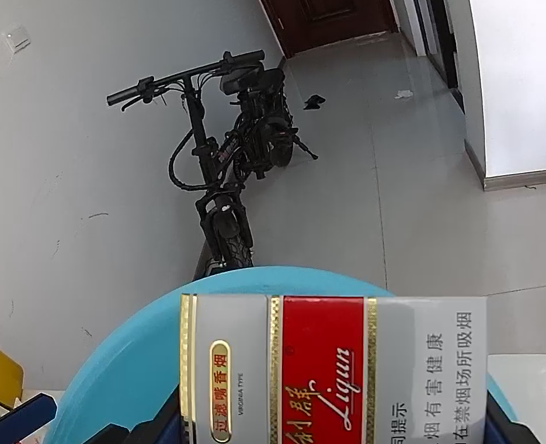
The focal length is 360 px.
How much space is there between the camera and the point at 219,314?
94 mm

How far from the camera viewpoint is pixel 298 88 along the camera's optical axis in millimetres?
2809

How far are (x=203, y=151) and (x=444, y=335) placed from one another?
112.9 centimetres

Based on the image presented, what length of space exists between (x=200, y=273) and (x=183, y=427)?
1507 millimetres

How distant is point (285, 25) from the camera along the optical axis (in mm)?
3387

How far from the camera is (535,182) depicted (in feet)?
3.86

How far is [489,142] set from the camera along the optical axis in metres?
1.14

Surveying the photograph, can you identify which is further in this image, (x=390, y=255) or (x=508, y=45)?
(x=390, y=255)

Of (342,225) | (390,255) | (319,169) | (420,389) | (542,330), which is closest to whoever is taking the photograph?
(420,389)

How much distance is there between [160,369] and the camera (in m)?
0.23

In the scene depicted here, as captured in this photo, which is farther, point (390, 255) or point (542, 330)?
point (390, 255)

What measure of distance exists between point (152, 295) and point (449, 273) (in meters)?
1.05

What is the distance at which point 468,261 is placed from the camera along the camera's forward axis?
1076 millimetres

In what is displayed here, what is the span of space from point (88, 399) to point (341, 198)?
145.6 centimetres

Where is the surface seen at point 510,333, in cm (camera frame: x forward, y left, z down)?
(83.2, -68.0, 30.2)

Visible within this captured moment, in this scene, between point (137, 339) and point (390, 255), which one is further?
point (390, 255)

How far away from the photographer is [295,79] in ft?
9.87

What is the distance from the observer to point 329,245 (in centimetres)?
140.2

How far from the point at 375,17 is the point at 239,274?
377.0cm

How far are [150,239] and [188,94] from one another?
22.66 inches

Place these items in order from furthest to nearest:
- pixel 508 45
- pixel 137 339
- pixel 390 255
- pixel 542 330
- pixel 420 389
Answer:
pixel 390 255 > pixel 508 45 > pixel 542 330 > pixel 137 339 > pixel 420 389

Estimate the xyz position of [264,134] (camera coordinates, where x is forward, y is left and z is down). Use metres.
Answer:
(1.593, 0.047, -0.398)

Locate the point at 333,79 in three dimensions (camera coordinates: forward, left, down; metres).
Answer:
(2.702, -0.438, -1.156)
